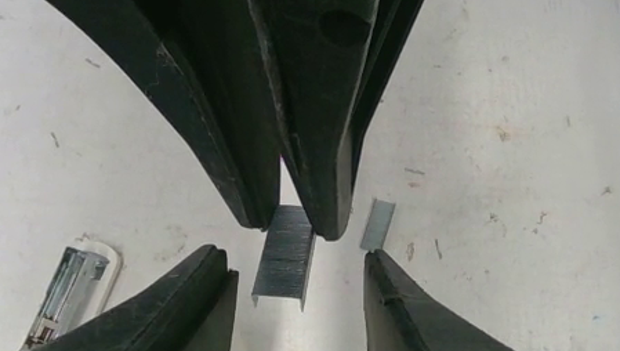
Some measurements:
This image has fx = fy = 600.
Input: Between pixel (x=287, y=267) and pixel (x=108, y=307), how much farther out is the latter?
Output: approx. 207 millimeters
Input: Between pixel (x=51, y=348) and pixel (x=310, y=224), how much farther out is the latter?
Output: approx. 78 millimeters
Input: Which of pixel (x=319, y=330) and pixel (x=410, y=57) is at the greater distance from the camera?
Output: pixel (x=410, y=57)
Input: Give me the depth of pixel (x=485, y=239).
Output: approx. 356 millimeters
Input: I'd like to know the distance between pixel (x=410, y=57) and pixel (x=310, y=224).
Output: approx. 268 millimeters
